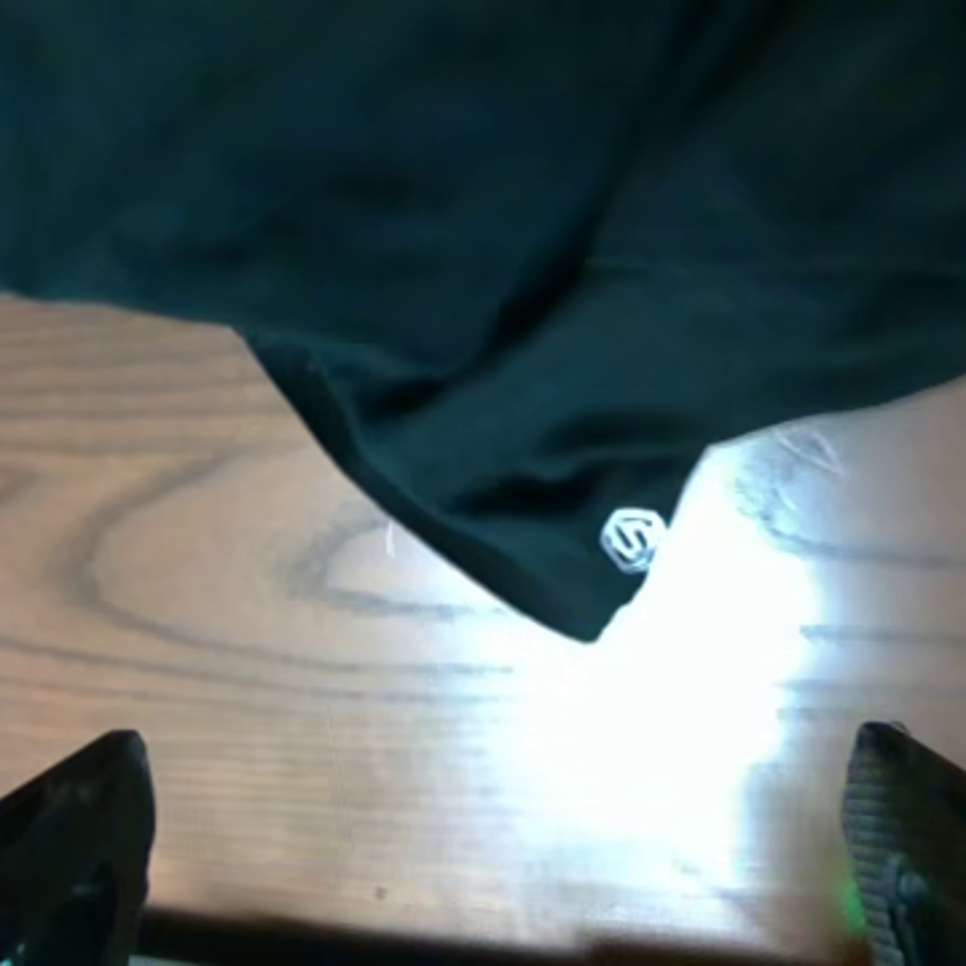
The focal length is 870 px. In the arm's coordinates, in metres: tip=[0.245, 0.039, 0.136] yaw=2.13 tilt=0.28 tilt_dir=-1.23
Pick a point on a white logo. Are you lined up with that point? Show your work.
White logo: at (634, 532)
Spot straight below the gripper: (642, 431)
Offset right in the picture: about -0.001 m
Offset up in the picture: about -0.029 m
Picture right, in the arm's axes = (cos(yaw), sin(yaw)) = (cos(2.13), sin(2.13)) = (-0.531, 0.848)
Picture up, in the arm's axes = (-sin(yaw), cos(yaw)) = (-0.848, -0.531)
Move = offset right * picture right + offset up * picture up = -0.001 * (-0.531, 0.848) + (-0.029) * (-0.848, -0.531) = (0.025, 0.015) m
New position = tip + move = (0.245, 0.039) + (0.025, 0.015) = (0.270, 0.054) m
Length of the move = sqrt(0.025^2 + 0.015^2) = 0.029 m
Lined up (within 0.02 m)? 0.029 >= 0.02, so no
